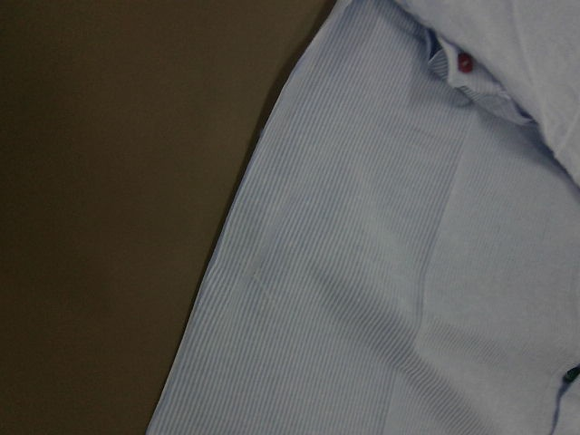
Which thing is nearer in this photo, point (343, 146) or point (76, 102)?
point (76, 102)

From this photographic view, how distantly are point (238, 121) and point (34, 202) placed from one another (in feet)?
0.31

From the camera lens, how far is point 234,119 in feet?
0.65

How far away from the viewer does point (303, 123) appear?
0.21 meters

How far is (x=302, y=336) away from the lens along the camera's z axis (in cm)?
21.1

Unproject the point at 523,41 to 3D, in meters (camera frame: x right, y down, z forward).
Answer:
(0.136, -0.105, 0.246)

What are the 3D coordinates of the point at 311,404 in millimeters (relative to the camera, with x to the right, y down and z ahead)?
(10, 93, 212)

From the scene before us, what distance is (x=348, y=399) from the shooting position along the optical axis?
221mm

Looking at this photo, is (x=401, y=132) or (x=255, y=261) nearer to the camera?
(x=255, y=261)

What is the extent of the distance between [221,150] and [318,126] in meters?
0.05

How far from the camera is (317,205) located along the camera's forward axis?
8.43 inches

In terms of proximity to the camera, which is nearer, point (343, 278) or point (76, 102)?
point (76, 102)

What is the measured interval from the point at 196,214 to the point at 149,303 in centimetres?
4.6

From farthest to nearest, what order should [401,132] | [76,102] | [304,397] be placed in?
[401,132]
[304,397]
[76,102]

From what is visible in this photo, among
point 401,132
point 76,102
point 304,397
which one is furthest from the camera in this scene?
point 401,132

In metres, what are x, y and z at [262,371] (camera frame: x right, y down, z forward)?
(-0.014, 0.073, 0.204)

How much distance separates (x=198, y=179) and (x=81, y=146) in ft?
0.17

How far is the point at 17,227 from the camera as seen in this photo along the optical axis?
180mm

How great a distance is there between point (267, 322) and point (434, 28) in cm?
17.7

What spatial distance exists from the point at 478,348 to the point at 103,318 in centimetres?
21.6

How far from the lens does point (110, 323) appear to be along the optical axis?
188mm

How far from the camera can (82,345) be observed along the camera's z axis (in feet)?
0.61

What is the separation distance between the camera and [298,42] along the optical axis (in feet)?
0.67
